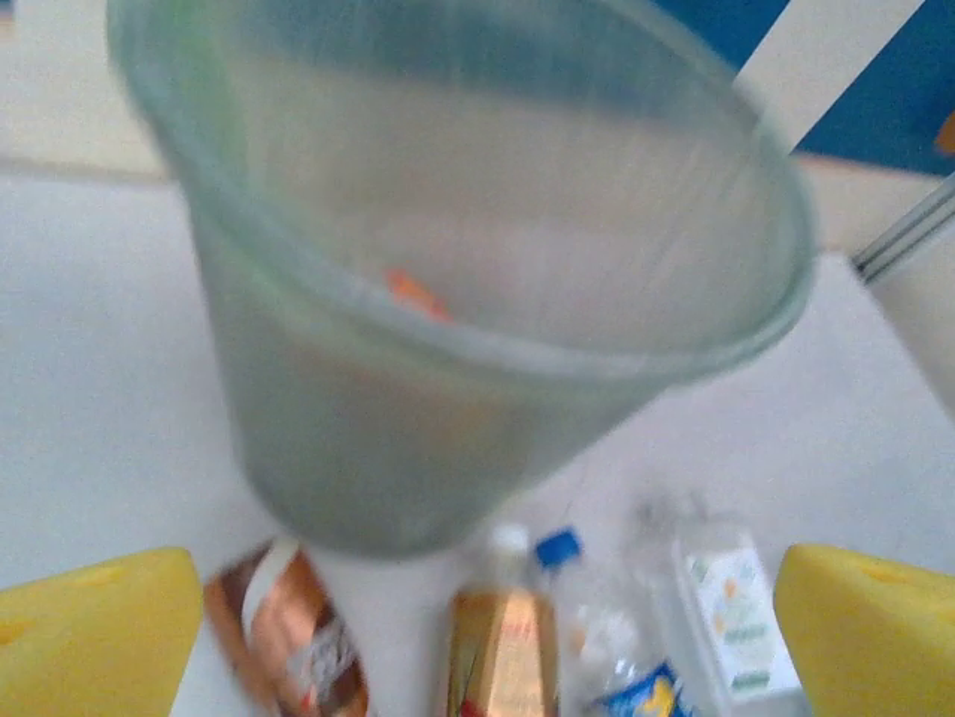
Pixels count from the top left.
- gripper pushed 8 cm where it points... still short of the bin at [449, 330]?
- no
- How much left-right adjustment before the fingers are lined up with the bin at [449, 330]? A rough figure will do. Reply in plain English.
- Something like 1 cm left.
- Using the camera on the wrist, should the hand be nudged up or down to point right at the bin at [449, 330]? Reply in plain English.
- The gripper should go up.
